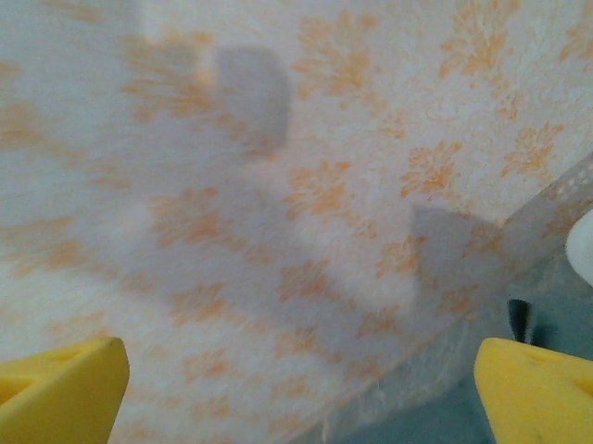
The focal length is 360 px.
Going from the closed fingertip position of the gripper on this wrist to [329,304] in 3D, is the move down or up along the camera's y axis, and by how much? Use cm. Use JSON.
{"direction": "down", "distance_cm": 4.9}

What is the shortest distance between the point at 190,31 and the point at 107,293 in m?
0.198

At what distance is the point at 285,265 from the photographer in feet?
1.000

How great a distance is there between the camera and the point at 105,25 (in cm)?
17.1

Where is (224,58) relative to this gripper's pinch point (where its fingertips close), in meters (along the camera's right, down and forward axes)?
(-0.041, -0.121, 0.100)

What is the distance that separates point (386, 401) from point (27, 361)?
45.0 centimetres

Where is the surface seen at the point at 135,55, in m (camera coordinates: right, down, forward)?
(-0.083, -0.083, 0.181)

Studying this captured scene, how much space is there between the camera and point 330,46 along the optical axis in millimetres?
204

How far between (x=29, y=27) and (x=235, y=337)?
0.279 metres

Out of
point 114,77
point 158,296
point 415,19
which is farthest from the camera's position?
point 158,296

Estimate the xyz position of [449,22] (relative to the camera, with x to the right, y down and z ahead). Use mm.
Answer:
(89, -117, 213)

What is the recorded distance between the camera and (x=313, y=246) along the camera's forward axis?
30.0 centimetres

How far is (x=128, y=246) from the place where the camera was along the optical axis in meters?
0.251

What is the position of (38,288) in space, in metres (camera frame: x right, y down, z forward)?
(-0.184, 0.049, 0.252)

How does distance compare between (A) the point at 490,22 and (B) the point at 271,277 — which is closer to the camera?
(A) the point at 490,22

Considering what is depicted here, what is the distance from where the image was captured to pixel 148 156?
216 millimetres

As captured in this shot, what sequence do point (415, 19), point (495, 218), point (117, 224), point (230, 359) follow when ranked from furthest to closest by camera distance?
point (230, 359), point (495, 218), point (117, 224), point (415, 19)

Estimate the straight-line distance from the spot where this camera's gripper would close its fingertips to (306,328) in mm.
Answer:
286

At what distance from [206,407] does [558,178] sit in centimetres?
43.7

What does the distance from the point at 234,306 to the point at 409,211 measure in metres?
0.172

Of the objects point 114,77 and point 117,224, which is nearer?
point 114,77

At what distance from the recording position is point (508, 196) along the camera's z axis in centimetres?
32.7

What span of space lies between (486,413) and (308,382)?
0.385m

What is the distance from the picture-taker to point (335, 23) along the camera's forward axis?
0.647 ft

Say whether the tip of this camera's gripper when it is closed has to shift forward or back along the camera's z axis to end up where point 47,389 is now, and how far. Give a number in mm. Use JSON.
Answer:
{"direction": "back", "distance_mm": 26}

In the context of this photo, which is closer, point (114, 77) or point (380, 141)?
point (114, 77)

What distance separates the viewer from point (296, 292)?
33.0 cm
